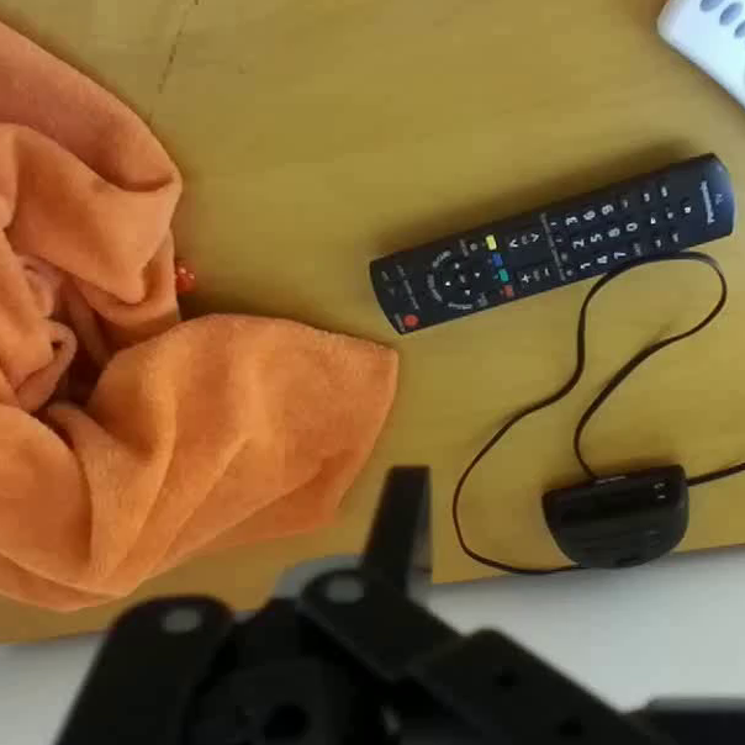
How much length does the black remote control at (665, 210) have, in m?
I'd guess 0.211 m.
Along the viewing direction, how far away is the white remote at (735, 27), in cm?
44.9 cm from the camera.
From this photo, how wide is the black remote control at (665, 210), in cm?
Best guess: 4.7 cm.
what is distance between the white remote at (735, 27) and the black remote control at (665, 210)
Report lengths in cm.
That's roughly 10.2 cm.
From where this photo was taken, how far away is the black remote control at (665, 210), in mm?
It's about 510 mm away.
